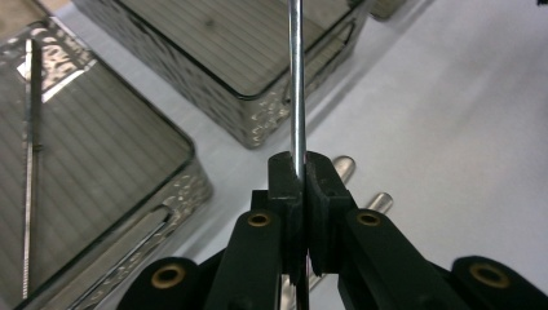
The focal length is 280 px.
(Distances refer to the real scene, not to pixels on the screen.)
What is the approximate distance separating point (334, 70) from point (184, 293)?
0.243m

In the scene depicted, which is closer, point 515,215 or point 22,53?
point 515,215

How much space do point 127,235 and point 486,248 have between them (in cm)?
24.3

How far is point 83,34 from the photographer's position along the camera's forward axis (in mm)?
274

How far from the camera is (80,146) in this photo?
0.227m

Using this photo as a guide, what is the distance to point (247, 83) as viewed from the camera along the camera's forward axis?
255mm

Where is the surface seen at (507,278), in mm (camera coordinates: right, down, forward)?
(45, 24, 54)

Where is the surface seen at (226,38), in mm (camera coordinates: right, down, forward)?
(-46, -115, 274)

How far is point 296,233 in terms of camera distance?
8.0 cm

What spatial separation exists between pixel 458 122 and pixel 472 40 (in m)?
0.103

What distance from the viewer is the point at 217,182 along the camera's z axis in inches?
8.68

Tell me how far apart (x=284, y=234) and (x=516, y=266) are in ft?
0.723

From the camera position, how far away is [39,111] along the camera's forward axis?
0.238m

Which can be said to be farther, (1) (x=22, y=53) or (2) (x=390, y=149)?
(1) (x=22, y=53)

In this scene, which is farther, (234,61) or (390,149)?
(234,61)

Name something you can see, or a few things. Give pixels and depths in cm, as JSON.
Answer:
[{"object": "similar thin metal stick", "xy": [29, 168], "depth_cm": 21.9}]

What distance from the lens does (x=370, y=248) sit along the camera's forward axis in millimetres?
61

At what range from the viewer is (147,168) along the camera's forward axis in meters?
0.222
